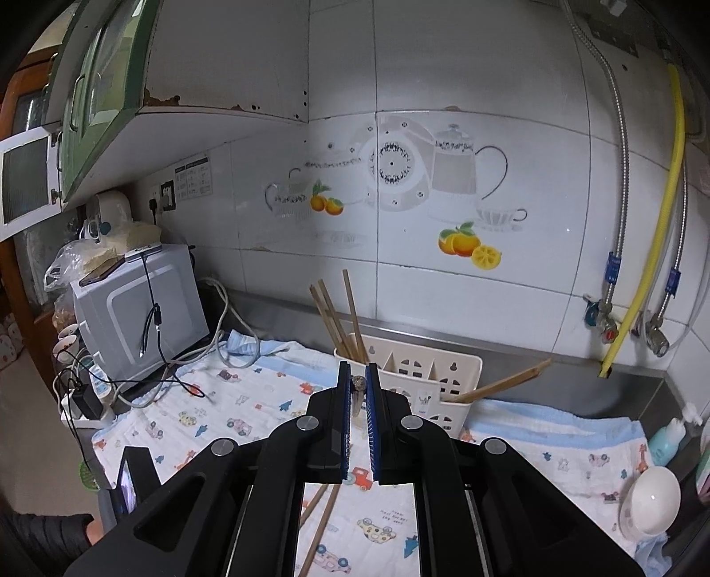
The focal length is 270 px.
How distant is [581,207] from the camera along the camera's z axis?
273mm

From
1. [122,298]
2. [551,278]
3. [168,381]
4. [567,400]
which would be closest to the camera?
[551,278]

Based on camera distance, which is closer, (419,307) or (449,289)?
(449,289)

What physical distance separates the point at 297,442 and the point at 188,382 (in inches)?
21.51

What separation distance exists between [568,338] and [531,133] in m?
0.327

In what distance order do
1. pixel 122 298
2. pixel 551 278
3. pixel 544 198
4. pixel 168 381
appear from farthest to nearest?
pixel 168 381
pixel 122 298
pixel 551 278
pixel 544 198

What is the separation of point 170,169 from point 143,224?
0.573 feet

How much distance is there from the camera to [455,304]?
16.71 inches

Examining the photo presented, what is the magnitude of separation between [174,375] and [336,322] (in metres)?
0.413

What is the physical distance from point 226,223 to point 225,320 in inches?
9.42

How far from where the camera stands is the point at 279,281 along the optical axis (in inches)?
22.13

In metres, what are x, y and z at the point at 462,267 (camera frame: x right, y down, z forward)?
(0.166, -0.053, 0.395)

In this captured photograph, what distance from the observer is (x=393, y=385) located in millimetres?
330

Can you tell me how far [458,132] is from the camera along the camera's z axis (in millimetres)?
312

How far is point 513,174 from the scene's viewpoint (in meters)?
0.304

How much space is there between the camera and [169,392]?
0.451 metres

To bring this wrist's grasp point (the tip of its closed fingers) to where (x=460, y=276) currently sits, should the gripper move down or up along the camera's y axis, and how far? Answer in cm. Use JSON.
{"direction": "up", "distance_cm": 7.6}

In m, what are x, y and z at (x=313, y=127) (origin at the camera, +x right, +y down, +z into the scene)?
(-0.069, -0.297, 0.392)

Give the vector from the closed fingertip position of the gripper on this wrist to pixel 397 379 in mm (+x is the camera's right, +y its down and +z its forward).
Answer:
(52, 58, 194)

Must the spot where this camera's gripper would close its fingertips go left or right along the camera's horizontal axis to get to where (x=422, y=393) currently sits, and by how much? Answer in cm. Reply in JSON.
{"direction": "right", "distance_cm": 8.3}

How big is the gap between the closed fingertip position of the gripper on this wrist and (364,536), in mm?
272

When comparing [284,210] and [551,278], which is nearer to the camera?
[551,278]

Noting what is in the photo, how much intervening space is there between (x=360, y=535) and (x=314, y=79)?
0.677m

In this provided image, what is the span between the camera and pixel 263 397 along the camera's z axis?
466 millimetres

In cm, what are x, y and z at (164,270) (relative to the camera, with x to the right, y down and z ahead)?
(-41.1, -6.9, 48.9)

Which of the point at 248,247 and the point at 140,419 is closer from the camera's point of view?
the point at 140,419

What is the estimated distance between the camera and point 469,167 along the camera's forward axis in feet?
1.078
